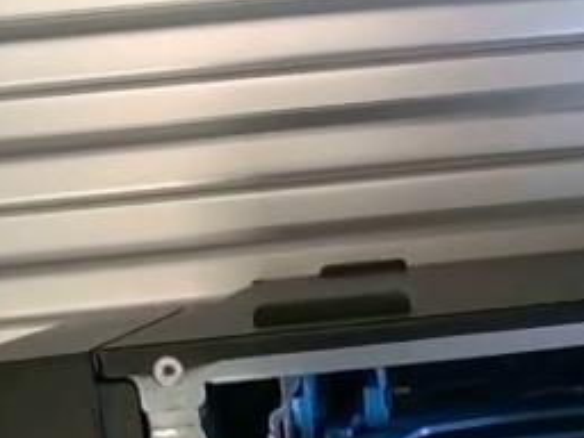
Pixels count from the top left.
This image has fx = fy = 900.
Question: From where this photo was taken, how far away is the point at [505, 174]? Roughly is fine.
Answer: 33 centimetres

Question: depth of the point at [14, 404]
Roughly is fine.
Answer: 16 centimetres

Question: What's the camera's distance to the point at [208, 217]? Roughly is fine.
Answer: 34 centimetres

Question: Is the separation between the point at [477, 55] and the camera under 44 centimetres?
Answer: yes

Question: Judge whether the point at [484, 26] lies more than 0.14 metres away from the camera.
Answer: yes

